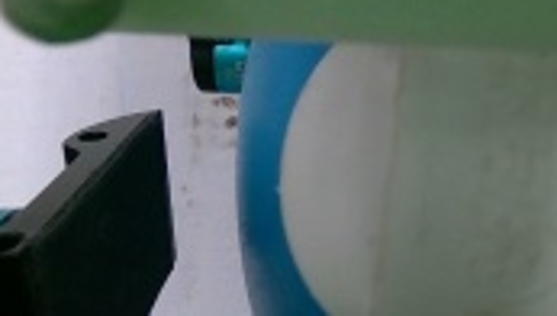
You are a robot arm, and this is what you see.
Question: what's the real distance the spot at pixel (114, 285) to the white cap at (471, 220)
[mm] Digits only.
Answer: 61

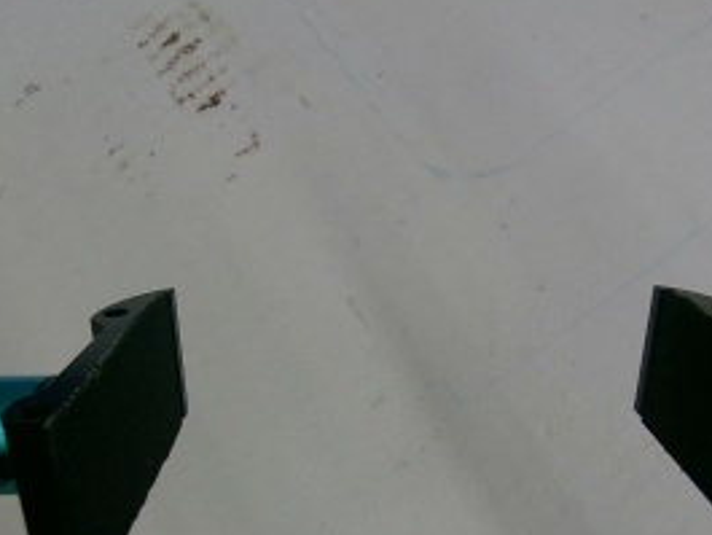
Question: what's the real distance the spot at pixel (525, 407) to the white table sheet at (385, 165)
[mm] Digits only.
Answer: 124

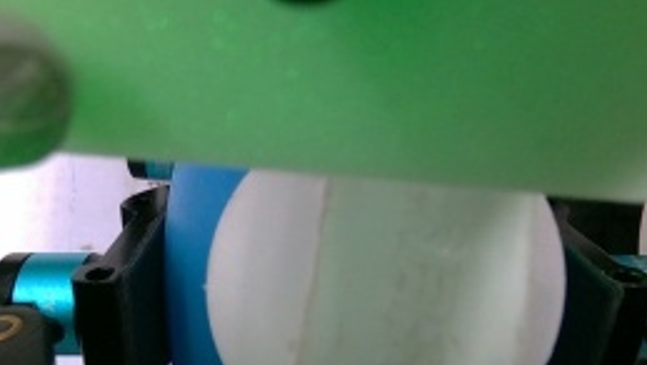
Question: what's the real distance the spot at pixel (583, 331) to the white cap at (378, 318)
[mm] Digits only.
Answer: 40

